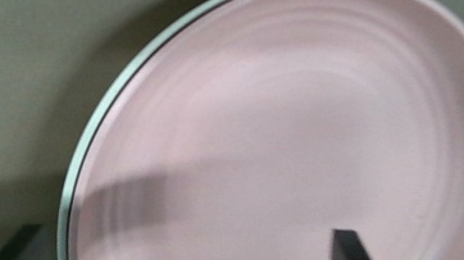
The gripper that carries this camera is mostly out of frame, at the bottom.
Prompt: Per the end effector's camera, does it need to go up or down to point at the pink plate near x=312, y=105?
Response: Up from the camera's view.

Prompt: How far ahead of your fingertips is the pink plate, counting only the way the gripper faces? Report lengths in millimeters.
Response: Something like 50 millimeters.

Prompt: Sideways, where's the pink plate compared to the fingertips? Report lengths in millimeters.
Response: For the pink plate: 49 millimeters to the right.

